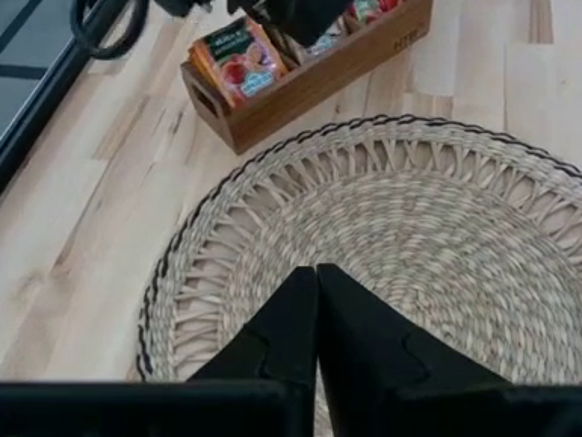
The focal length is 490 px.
Q1. What's the camera's distance to the mat at pixel [430, 254]?
A1. Around 36.3 cm.

Q2. Along the viewing direction, how far away is the spot at pixel [200, 145]?
A2. Around 45.7 cm.

Q3. Where along the depth axis is the spot at pixel [129, 153], counting from the camera?
A3. Around 46.4 cm.

Q4. Based on this photo, what's the distance between the mat at pixel [430, 254] and the spot at pixel [132, 62]?
A4. Around 38.7 cm.

Q5. Give me the depth of the spot at pixel [88, 144].
A5. Around 47.6 cm.

Q6. what depth is the spot at pixel [26, 259] at
A6. Around 41.2 cm.

